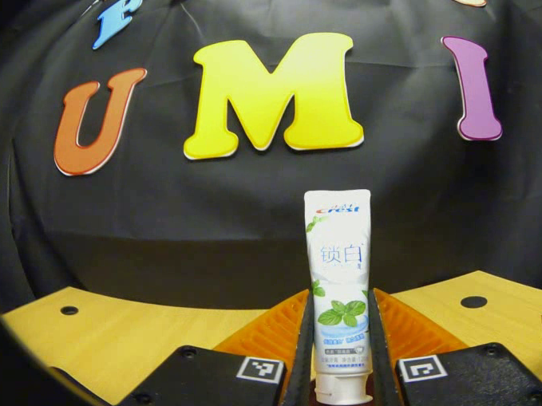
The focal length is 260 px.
The point at (276, 236) appears at a camera distance of 45.4 cm.
Looking through the camera, the point at (167, 159) is about 46.5 cm away.
A string stretched from the point at (228, 263) to the point at (289, 22) would measure 59.3 cm.
The point at (507, 56) has a depth from the camera of 33.9 cm.
The point at (243, 9) lies at a distance from the point at (507, 56) of about 71.2 cm.
The range from the camera to the point at (243, 9) is 45.6 cm.
The z-distance from the camera to the point at (423, 46) is 42.0 cm.
The depth of the point at (289, 22) is 44.8 cm.
